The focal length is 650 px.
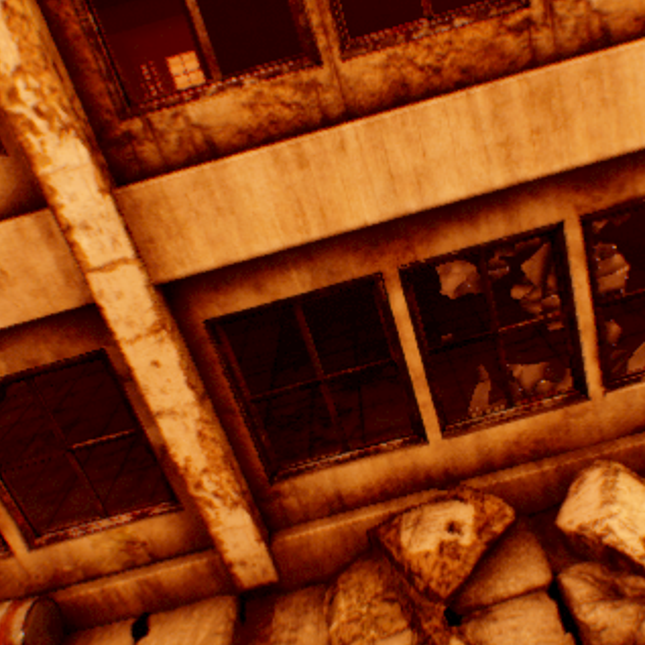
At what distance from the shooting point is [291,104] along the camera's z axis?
4.38 metres

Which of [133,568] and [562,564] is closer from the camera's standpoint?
[562,564]

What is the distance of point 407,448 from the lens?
212 inches

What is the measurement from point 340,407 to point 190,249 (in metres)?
3.24

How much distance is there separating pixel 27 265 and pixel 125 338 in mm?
793

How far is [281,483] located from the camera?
18.1 feet

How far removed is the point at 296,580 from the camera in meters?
5.74

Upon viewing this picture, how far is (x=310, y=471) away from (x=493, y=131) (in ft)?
10.1

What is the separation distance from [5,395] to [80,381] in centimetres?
135

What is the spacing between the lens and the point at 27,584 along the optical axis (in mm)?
5907

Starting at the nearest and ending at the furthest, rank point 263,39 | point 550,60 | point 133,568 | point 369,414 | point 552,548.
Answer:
1. point 550,60
2. point 552,548
3. point 133,568
4. point 369,414
5. point 263,39

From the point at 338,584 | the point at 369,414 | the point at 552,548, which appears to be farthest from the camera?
the point at 369,414

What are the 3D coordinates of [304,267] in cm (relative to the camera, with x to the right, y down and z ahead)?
(-11, -39, 479)

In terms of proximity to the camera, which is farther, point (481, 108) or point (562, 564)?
point (562, 564)

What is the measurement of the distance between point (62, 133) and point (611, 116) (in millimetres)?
3548

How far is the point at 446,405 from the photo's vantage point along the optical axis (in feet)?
21.8

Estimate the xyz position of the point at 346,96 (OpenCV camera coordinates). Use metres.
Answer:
(0.18, -1.48, 4.35)

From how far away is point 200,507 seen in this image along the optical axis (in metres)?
5.35

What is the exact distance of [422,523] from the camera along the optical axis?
5.28 m

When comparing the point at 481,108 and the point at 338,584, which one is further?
the point at 338,584

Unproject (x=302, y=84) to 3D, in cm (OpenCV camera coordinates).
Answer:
(-11, -154, 433)

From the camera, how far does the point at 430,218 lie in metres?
4.64

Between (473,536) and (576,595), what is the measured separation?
34.8 inches
